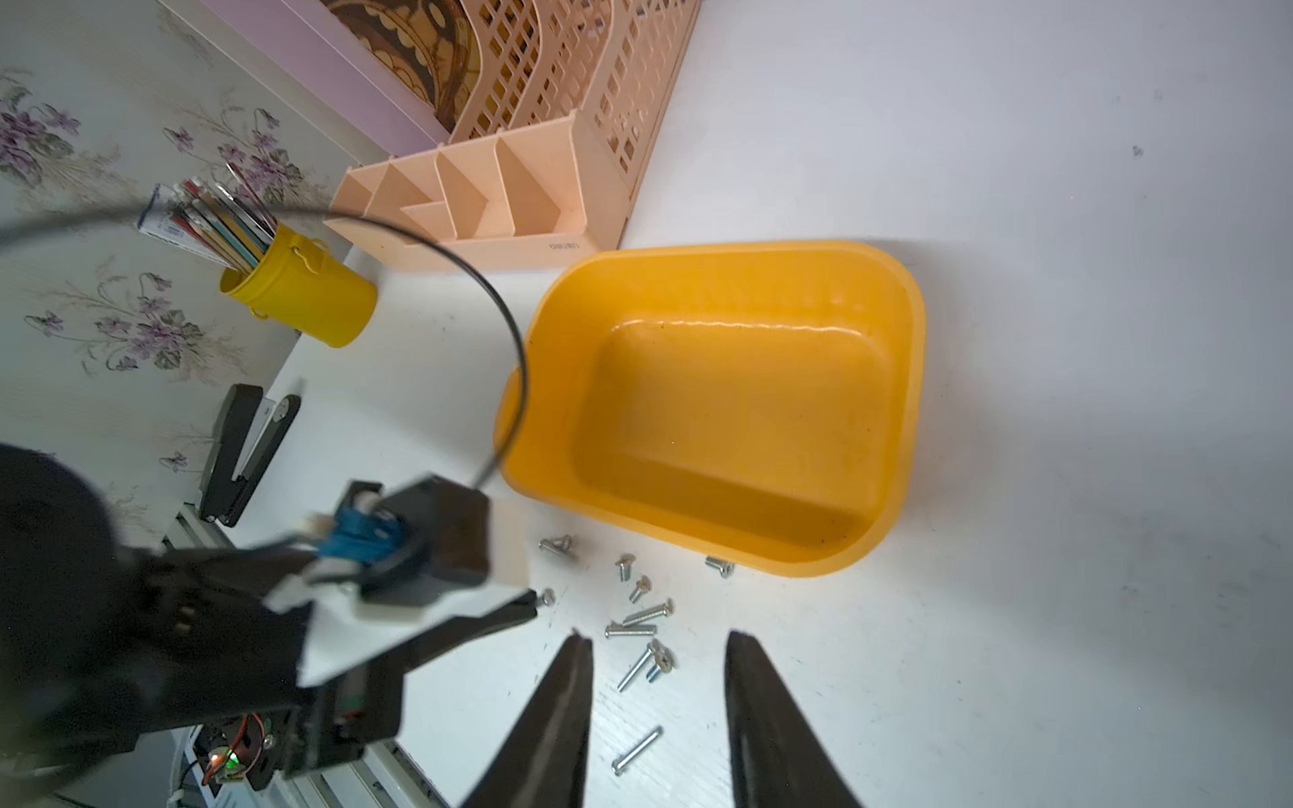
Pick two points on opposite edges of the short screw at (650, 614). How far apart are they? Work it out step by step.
Real size: about 3.4 cm
Edge pixels: (625, 626), (673, 605)
Size in the image = sqrt((673 - 625)^2 + (626 - 605)^2) = 52 px
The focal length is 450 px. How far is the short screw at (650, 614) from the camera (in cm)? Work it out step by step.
Depth = focal length * real size / size in the image = 450 * 3.4 / 52 = 29.4 cm
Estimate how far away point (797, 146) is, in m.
0.361
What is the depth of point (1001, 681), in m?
0.204
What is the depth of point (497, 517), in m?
0.155
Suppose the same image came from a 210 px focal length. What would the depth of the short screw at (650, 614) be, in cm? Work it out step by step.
Depth = focal length * real size / size in the image = 210 * 3.4 / 52 = 13.7 cm
